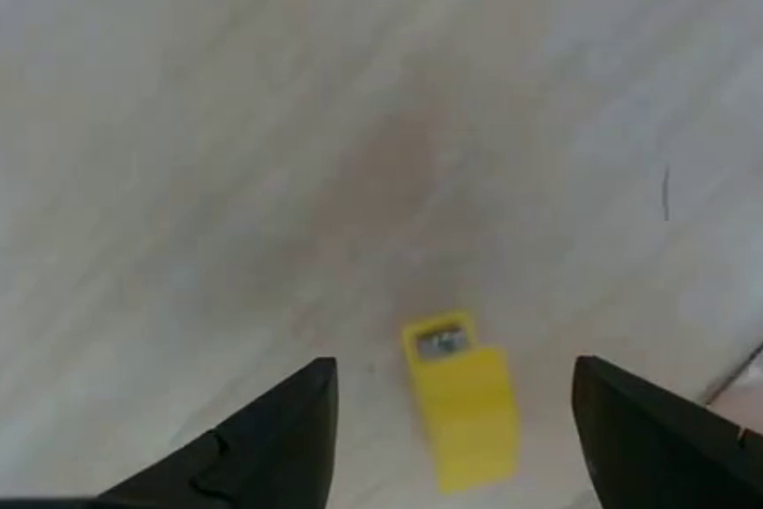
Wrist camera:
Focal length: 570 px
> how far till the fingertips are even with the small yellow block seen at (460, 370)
It's 2 cm.
